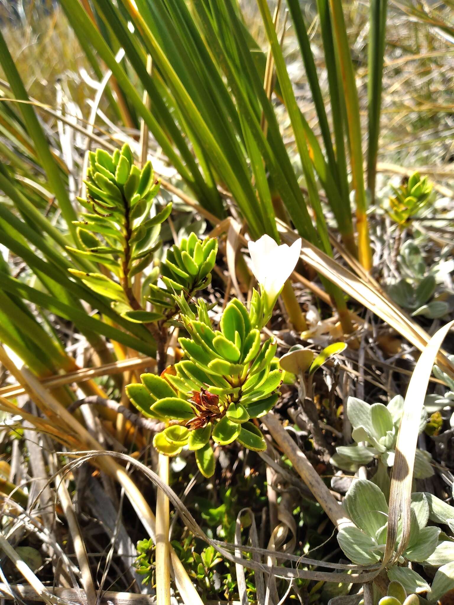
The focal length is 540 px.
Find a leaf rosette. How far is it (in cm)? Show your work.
Position in the image: (213, 385)
Edge pixels: (173, 455), (257, 296)
Size in the image = √((257 - 173)² + (455 - 296)²) = 180 px
True size ≈ 5.1 cm
Depth = focal length · true size / size in the image = 540 · 5.1 / 180 = 15.3 cm
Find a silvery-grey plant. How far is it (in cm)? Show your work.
Position in the image: (377, 436)
Edge pixels: (353, 429), (429, 454)
Size in the image = √((429 - 353)² + (454 - 429)²) = 80 px
True size ≈ 2.9 cm
Depth = focal length · true size / size in the image = 540 · 2.9 / 80 = 19.6 cm
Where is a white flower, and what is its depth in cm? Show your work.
Position in the image: (273, 264)
Edge pixels: (270, 305), (273, 240)
Size in the image = √((273 - 270)² + (305 - 240)²) = 65 px
True size ≈ 1.9 cm
Depth = focal length · true size / size in the image = 540 · 1.9 / 65 = 15.8 cm
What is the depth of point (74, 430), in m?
0.217
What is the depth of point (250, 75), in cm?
19.3
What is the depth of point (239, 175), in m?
0.204
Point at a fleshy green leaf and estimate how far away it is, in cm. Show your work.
Position in the image: (101, 285)
Edge pixels: (69, 268), (127, 299)
Size in the image = √((127 - 69)² + (299 - 268)²) = 66 px
True size ≈ 2.4 cm
Depth = focal length · true size / size in the image = 540 · 2.4 / 66 = 19.6 cm
